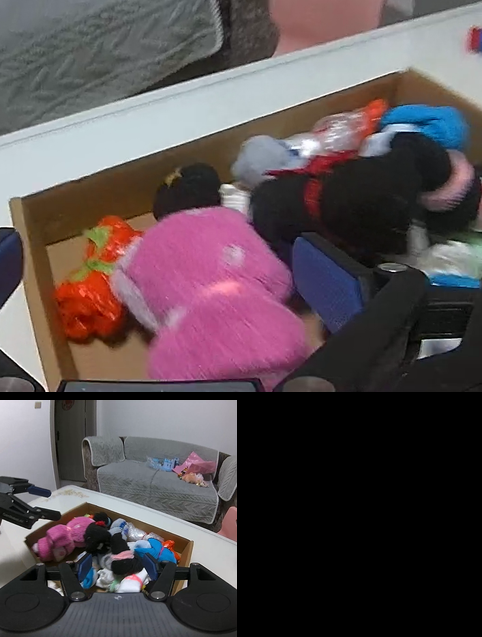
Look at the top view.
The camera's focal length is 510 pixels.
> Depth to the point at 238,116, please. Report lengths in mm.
446 mm
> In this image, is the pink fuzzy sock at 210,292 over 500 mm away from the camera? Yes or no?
No
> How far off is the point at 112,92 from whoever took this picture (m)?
1.092 m
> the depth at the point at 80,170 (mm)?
395 mm
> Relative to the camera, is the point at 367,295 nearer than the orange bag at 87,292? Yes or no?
Yes
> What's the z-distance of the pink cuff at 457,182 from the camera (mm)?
249 mm
